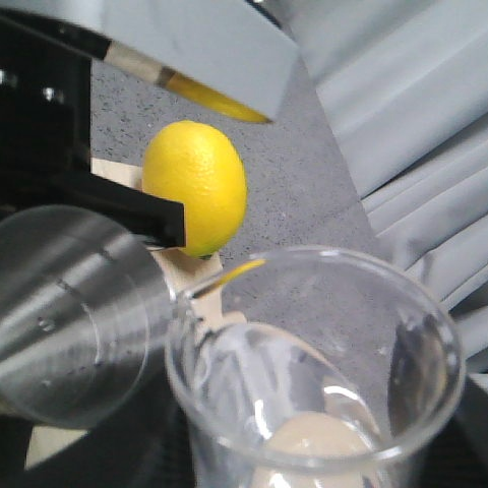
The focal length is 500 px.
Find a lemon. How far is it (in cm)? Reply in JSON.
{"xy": [193, 168], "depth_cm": 29.1}
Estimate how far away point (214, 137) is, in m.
0.308
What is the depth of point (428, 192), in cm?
61.6
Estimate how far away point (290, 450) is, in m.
0.103
